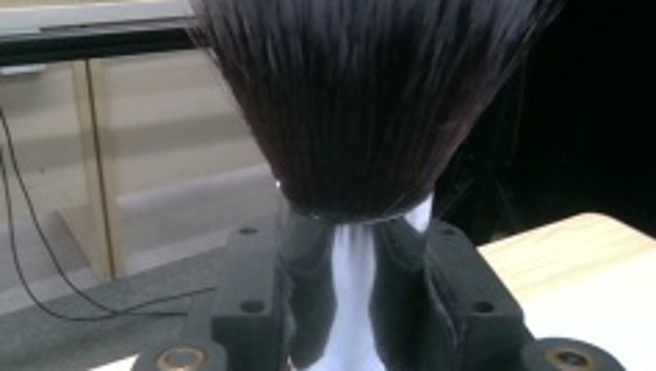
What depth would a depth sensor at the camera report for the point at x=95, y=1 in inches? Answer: 47.4 inches or so.
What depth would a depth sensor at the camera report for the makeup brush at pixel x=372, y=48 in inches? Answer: 2.7 inches or so.
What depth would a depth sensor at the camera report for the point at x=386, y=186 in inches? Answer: 3.1 inches or so.
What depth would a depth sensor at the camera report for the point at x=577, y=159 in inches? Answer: 53.8 inches or so.
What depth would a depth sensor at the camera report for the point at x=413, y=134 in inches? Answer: 3.0 inches or so.
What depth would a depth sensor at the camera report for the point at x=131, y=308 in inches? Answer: 57.3 inches or so.
